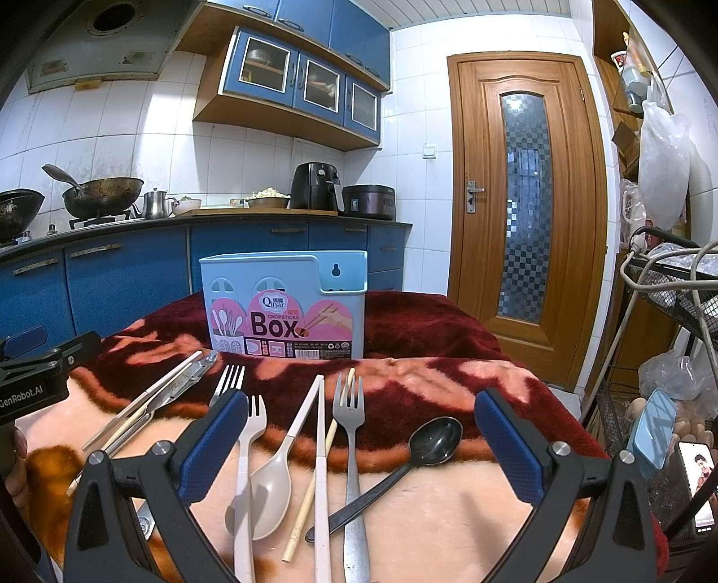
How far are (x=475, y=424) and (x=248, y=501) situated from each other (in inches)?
6.29

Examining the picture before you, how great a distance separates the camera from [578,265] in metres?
1.040

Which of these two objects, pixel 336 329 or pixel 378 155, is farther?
pixel 378 155

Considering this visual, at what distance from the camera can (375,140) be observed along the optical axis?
1489 millimetres

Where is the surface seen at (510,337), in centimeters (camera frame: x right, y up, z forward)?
(82.4, -14.6, 134.9)

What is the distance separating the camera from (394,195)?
4.896 ft

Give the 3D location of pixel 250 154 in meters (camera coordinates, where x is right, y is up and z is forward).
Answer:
(-0.571, 0.821, 1.190)

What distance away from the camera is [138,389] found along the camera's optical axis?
0.623ft

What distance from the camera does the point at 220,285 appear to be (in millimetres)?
274

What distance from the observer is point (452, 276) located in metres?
1.483

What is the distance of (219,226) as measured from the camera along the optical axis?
2.339 feet

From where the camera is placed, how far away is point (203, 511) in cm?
9.7

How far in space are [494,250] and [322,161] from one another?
1.185 meters

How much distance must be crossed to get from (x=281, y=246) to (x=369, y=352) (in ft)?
2.297

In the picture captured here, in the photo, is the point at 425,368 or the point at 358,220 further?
the point at 358,220

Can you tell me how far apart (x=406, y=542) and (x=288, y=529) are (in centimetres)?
5.6

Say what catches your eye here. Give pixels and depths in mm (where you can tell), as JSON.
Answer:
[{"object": "beige fork", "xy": [244, 465], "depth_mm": 135}, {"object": "beige spoon", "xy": [269, 483], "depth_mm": 123}, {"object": "wooden door", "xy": [522, 215], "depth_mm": 1180}, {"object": "steel fork", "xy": [352, 452], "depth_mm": 150}, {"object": "black spoon", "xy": [435, 442], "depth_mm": 152}, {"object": "phone", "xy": [698, 483]}]

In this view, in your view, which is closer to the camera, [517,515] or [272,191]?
[517,515]
